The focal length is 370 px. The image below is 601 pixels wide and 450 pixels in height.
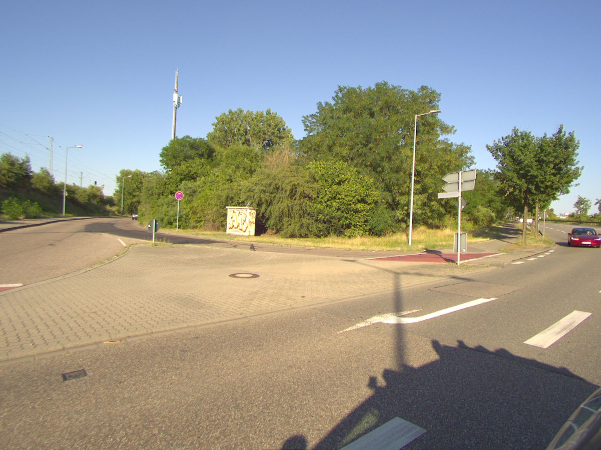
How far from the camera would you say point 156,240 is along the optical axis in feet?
61.2

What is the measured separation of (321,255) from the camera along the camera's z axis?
15.5 metres

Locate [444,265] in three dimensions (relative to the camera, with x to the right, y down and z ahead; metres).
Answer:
(5.08, 1.38, 13.32)

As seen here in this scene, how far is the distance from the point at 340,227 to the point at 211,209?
10.9m

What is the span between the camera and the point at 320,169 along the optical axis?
89.5 feet

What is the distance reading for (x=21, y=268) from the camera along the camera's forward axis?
9.03m

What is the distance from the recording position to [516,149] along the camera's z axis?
87.7 feet

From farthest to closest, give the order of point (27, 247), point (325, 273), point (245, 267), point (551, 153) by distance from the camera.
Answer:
1. point (551, 153)
2. point (27, 247)
3. point (245, 267)
4. point (325, 273)

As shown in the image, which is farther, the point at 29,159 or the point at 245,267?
the point at 29,159

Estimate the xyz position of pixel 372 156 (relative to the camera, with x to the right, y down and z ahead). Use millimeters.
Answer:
(5981, -5514, 31311)

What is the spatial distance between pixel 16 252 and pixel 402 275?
1194cm

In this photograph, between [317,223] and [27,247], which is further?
[317,223]

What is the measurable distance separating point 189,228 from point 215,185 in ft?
15.4

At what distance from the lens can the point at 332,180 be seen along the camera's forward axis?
26.7 m

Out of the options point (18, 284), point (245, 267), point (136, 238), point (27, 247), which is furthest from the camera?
point (136, 238)

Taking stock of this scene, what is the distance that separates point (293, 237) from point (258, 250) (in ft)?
31.4

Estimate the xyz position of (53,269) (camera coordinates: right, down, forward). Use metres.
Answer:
(-6.15, 1.06, 9.16)

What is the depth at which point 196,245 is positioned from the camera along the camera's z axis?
57.0ft

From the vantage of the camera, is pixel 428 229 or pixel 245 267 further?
pixel 428 229

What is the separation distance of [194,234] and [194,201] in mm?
8108

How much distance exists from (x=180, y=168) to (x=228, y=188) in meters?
9.90

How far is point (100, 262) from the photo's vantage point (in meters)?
10.7

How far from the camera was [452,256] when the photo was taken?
58.3 ft
